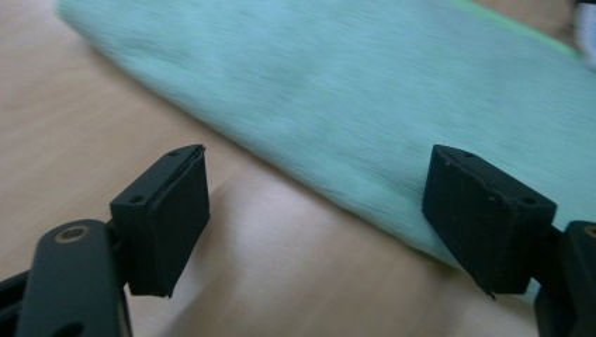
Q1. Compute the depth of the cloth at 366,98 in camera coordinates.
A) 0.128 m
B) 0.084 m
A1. A)

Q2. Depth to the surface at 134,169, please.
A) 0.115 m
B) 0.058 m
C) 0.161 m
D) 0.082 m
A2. A)

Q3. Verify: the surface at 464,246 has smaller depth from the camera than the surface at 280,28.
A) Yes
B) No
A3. A)

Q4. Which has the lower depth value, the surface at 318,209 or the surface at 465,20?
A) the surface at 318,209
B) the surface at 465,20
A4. A)

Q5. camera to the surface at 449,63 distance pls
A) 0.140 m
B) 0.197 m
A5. A)

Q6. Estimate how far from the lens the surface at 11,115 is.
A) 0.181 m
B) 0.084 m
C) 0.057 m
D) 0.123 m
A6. D)

